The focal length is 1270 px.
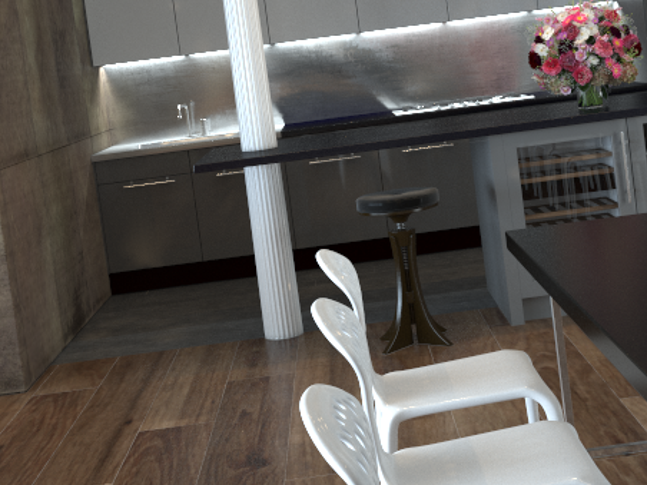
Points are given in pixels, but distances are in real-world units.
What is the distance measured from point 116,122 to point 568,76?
3687 millimetres

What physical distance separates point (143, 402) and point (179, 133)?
11.9ft

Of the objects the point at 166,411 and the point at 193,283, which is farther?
the point at 193,283

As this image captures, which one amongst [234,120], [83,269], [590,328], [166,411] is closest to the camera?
[590,328]

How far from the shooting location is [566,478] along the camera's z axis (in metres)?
2.62

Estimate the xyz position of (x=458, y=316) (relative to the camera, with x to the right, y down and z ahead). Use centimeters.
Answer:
(66, 36, 627)

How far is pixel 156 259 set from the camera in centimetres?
814

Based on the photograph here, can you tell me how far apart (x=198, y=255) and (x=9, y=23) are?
2.30m

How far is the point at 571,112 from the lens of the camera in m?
5.99

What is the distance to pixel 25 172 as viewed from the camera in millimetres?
6328

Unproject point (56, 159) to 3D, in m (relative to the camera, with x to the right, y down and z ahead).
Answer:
(-1.48, -0.46, 7.06)

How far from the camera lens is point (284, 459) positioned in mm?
4457

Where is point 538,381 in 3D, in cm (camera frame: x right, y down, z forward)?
(56, 36, 334)

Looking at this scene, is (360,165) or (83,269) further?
(360,165)

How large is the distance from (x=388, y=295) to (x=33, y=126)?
6.92 feet

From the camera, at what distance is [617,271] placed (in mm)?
3202

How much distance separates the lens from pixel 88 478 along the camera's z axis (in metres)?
4.55

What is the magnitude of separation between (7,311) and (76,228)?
5.09 feet

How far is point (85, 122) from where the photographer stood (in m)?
7.97

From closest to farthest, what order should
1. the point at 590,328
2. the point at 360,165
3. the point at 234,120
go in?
the point at 590,328, the point at 360,165, the point at 234,120

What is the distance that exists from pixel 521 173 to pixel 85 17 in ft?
12.2

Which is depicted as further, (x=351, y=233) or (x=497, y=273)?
(x=351, y=233)

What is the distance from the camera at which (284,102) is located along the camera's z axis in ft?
28.8
